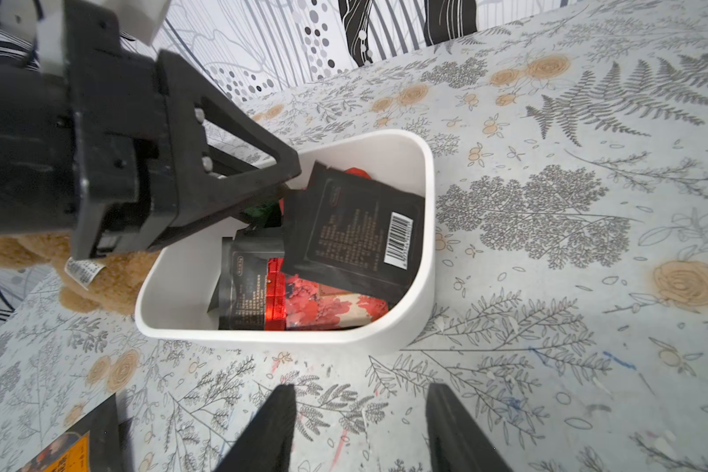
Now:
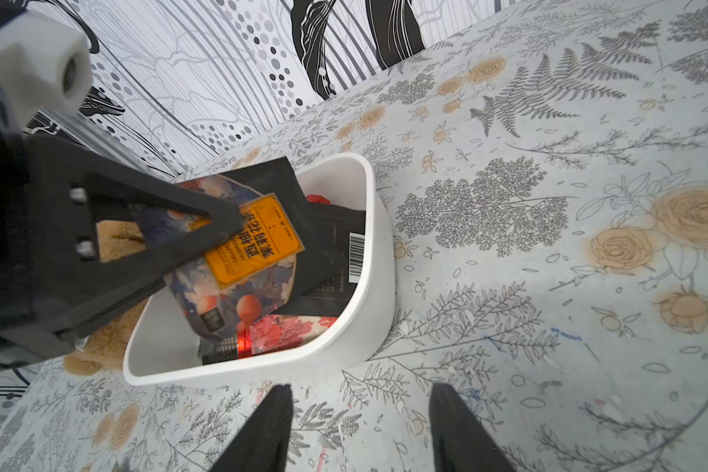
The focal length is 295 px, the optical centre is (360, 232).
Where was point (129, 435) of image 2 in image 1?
[127, 380]
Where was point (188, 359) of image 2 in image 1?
[198, 315]
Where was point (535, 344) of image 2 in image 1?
[585, 365]
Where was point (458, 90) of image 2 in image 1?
[514, 84]
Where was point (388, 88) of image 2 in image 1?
[433, 66]
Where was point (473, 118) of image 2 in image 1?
[529, 117]
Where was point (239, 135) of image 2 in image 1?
[260, 87]
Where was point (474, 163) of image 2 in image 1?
[528, 165]
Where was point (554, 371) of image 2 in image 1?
[603, 395]
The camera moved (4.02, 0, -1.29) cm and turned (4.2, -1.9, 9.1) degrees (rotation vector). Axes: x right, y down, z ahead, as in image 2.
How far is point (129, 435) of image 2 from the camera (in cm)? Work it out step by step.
Match in image 1: (127, 380)
Lens distortion: small, but non-square pixels can throw off triangulation
Depth by eye ≈ 29.3 cm
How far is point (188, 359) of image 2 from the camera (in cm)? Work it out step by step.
Match in image 1: (198, 315)
Lens distortion: small, but non-square pixels can throw off triangulation
Depth by eye ≈ 28.9 cm
